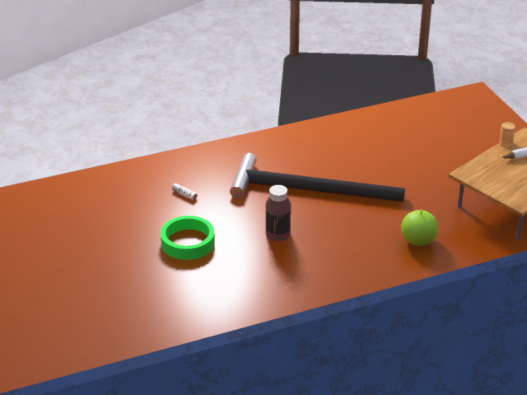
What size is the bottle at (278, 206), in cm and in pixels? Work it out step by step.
Actual size ≈ 10.0 cm
Opposite edges: (278, 185), (278, 240)
Size in the image = 240 - 185 = 55 px
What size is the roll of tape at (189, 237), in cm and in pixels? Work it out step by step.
Actual size ≈ 9.2 cm
Opposite edges: (160, 237), (214, 237)
Size in the image = 214 - 160 = 54 px
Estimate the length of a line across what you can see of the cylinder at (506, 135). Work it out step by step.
Actual size ≈ 4.5 cm
Opposite edges: (505, 147), (509, 122)
Size in the image = sqrt((509 - 505)^2 + (147 - 122)^2) = 25 px
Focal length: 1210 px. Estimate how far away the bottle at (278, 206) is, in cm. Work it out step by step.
Depth = focal length * actual size / size in the image = 1210 * 10.0 / 55 = 220.0 cm
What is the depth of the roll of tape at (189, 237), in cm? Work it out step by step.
Depth = focal length * actual size / size in the image = 1210 * 9.2 / 54 = 206.1 cm
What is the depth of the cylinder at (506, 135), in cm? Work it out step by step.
Depth = focal length * actual size / size in the image = 1210 * 4.5 / 25 = 217.8 cm
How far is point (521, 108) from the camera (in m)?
4.220
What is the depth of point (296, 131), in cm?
238.2
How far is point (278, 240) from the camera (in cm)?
209.8
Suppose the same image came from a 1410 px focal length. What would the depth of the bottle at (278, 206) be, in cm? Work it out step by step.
Depth = focal length * actual size / size in the image = 1410 * 10.0 / 55 = 256.4 cm
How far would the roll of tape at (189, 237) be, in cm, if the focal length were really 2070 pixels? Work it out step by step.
Depth = focal length * actual size / size in the image = 2070 * 9.2 / 54 = 352.7 cm
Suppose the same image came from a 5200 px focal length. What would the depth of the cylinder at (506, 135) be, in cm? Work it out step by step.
Depth = focal length * actual size / size in the image = 5200 * 4.5 / 25 = 936.0 cm
